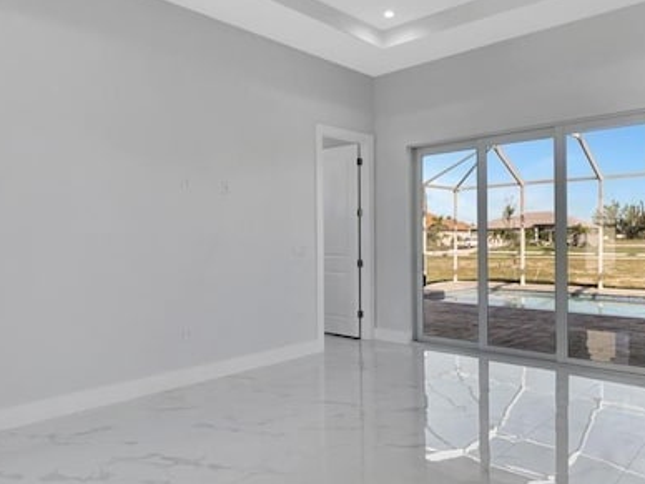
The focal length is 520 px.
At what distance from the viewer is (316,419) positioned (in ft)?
11.7

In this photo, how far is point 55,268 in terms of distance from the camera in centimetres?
376

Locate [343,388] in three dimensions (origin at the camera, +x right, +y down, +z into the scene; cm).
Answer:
(18, 120, 428)

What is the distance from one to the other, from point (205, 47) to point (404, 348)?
3.64 m

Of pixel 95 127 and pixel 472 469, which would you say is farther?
pixel 95 127

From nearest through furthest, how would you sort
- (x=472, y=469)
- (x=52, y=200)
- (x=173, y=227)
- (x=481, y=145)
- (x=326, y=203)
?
1. (x=472, y=469)
2. (x=52, y=200)
3. (x=173, y=227)
4. (x=481, y=145)
5. (x=326, y=203)

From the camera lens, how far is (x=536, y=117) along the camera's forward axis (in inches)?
194

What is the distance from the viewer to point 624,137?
14.7 feet

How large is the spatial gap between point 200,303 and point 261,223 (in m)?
0.98

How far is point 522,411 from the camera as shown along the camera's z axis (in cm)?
360

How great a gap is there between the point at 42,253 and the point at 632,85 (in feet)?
15.8

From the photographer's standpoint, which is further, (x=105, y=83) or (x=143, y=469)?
(x=105, y=83)

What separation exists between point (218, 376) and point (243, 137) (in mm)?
2190

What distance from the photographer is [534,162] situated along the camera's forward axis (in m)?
5.06

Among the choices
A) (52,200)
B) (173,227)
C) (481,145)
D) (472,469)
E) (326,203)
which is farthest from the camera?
(326,203)

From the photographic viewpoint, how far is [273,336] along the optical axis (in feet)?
17.0

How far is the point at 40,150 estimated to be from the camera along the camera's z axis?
3.69m

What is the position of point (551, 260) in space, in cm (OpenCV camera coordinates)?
(220, 18, 492)

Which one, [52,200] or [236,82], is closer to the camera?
[52,200]

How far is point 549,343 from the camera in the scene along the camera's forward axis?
500cm

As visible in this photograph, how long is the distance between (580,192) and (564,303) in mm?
1056

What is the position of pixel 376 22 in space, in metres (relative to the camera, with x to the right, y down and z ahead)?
(0.53, -2.13, 5.06)

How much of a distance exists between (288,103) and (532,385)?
349 centimetres
